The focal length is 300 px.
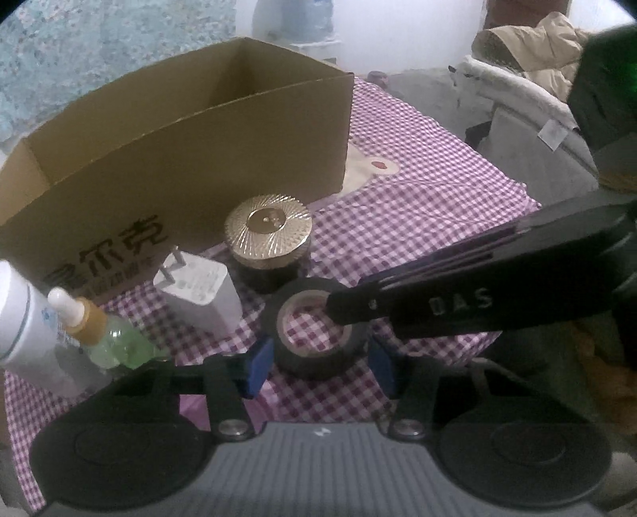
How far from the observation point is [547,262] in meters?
0.072

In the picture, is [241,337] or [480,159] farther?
[480,159]

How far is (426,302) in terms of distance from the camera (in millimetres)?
115

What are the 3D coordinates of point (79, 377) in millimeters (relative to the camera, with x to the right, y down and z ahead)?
(-158, 68, 141)

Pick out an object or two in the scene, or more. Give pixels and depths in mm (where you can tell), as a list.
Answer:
- white plug adapter [199, 292]: 162 mm
- small green bottle [107, 338]: 128 mm
- open cardboard box [179, 151]: 154 mm
- white bottle [20, 318]
- purple checked cloth [418, 222]: 259 mm
- ribbed gold lid [268, 226]: 195 mm

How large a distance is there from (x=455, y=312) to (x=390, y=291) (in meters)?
0.033

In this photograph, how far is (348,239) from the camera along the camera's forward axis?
0.246m

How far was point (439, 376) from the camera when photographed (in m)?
0.087

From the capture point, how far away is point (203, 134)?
15.5 cm

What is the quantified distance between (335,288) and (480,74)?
2.171 ft

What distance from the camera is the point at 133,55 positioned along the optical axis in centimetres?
82.9

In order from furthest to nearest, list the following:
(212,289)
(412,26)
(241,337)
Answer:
(412,26)
(241,337)
(212,289)

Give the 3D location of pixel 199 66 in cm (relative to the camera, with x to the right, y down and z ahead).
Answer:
(-14.3, -24.6, 27.1)

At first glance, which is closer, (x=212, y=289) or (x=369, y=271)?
(x=212, y=289)

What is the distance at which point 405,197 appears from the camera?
0.278 m

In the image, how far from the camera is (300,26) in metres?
1.043

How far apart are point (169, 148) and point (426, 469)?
0.185 m

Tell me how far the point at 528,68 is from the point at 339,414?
84.0 cm
